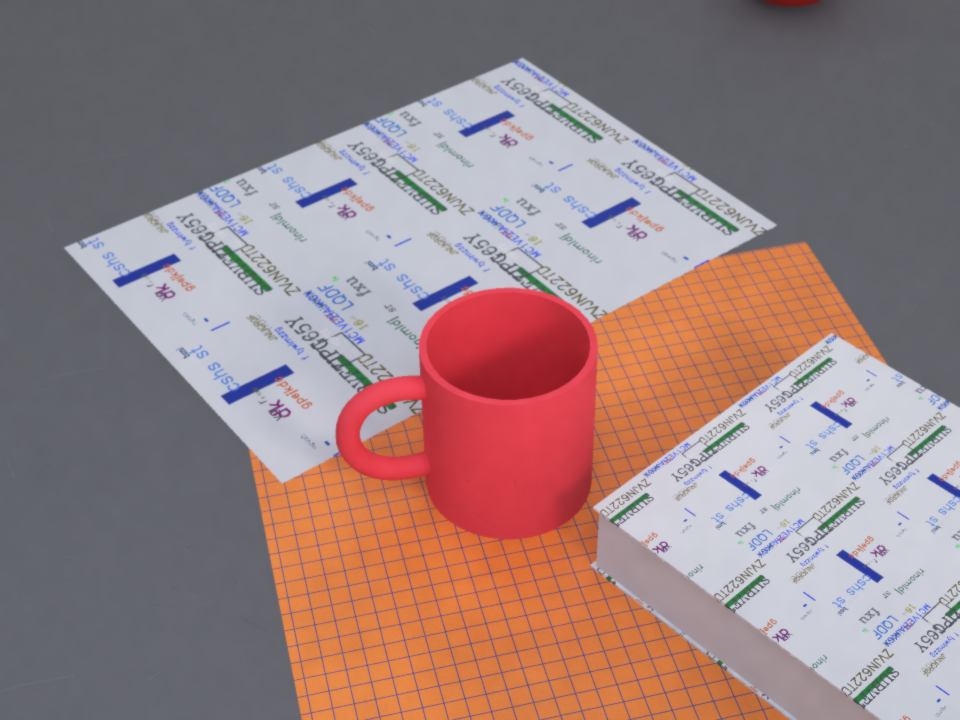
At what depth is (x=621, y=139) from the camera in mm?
862

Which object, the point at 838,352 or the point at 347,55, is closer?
the point at 838,352

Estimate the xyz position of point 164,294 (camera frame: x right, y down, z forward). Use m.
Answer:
(-0.154, -0.032, 0.767)

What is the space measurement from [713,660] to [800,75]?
431 mm

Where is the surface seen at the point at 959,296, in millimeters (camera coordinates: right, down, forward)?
(232, -31, 758)

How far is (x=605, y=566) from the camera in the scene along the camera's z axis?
62.7cm

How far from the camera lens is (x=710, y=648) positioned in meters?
0.597

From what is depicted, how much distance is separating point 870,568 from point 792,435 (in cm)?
7.3

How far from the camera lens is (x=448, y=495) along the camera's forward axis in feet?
2.107

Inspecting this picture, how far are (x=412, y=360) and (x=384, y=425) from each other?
4.5 centimetres

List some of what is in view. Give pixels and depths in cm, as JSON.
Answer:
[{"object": "mug", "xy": [494, 441], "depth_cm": 60.8}]

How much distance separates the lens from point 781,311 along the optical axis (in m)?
0.751

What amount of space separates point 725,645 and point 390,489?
16.1 centimetres

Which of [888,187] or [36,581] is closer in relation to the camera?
[36,581]

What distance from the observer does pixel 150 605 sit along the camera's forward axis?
2.040 feet

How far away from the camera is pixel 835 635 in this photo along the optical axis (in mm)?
562

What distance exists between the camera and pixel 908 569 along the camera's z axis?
584mm

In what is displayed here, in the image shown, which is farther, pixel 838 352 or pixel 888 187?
pixel 888 187
